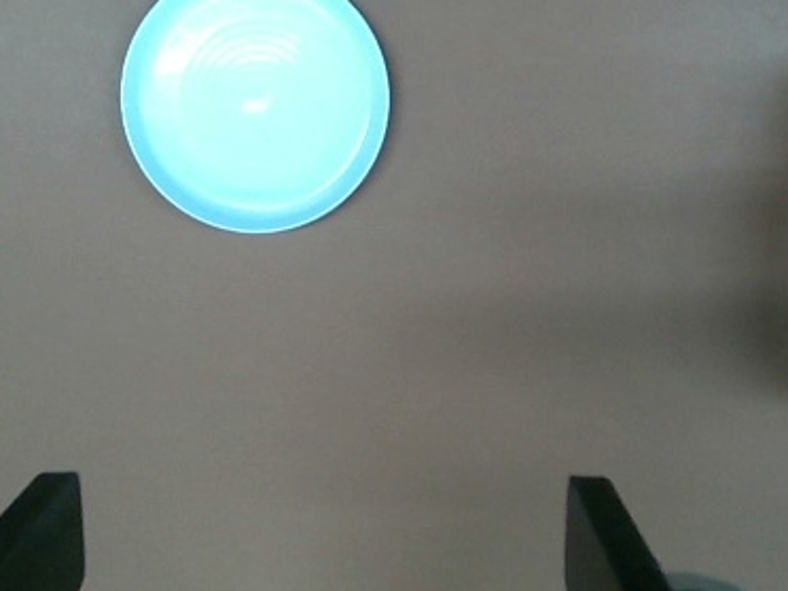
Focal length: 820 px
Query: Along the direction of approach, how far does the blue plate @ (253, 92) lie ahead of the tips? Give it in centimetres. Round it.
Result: 42 centimetres
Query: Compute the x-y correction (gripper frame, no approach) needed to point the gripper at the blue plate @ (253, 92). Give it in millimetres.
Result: left by 76 millimetres, then up by 110 millimetres
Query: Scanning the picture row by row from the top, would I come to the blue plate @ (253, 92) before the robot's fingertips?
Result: yes
